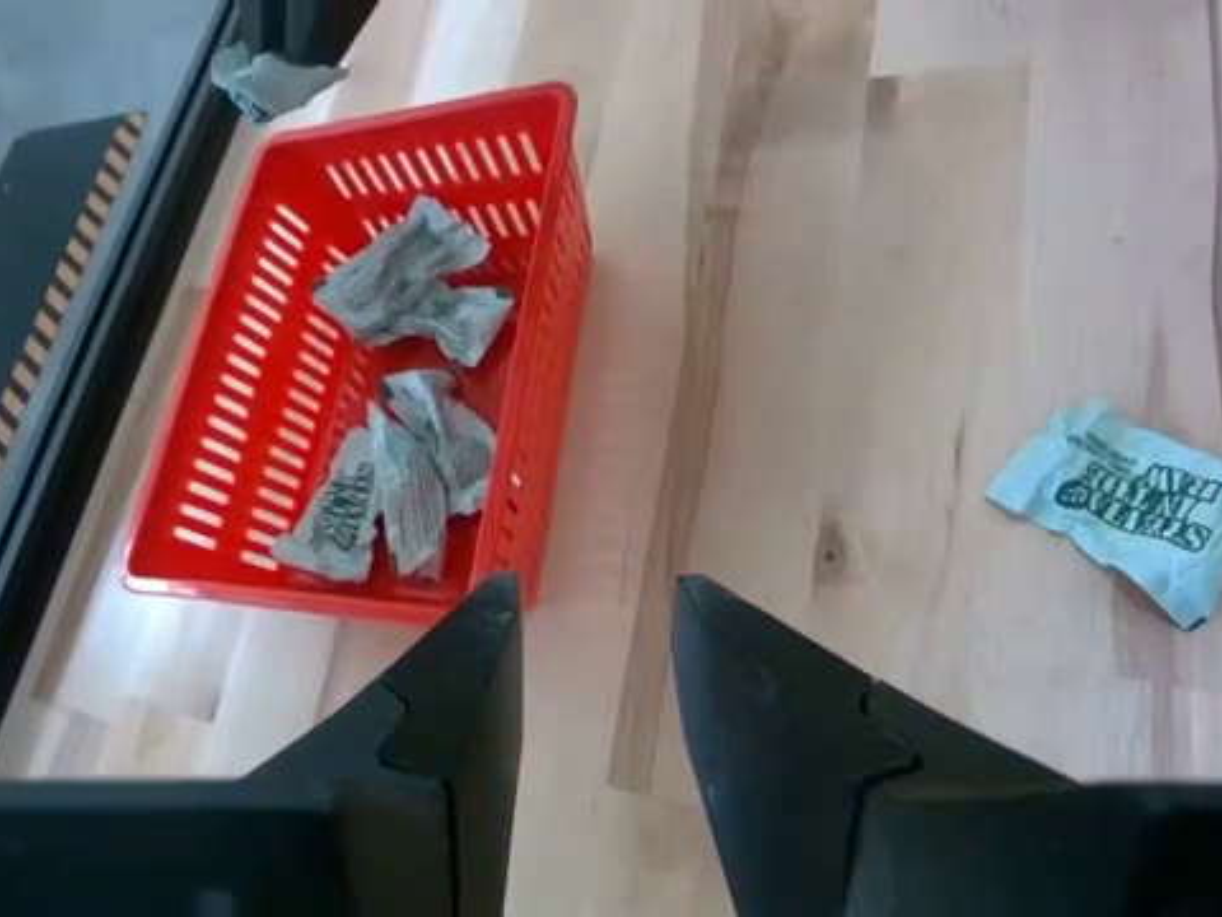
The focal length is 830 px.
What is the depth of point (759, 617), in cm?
9.0
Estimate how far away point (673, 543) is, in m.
0.226
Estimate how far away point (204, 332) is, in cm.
24.8
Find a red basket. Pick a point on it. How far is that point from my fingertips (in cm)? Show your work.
Where the fingertips would meet: pixel (600, 610), depth ≈ 11.0 cm
Red basket: pixel (281, 380), depth ≈ 27.1 cm
Ahead = object depth - fingertip depth = 27.1 - 11.0 = 16.1 cm
Right of the fingertips ≈ -9.0 cm
Down from the fingertips ≈ -4.7 cm
Total distance = sqrt(ahead^2 + right^2 + down^2) = sqrt(16.1^2 + (-9.0)^2 + (-4.7)^2) = 19.0 cm
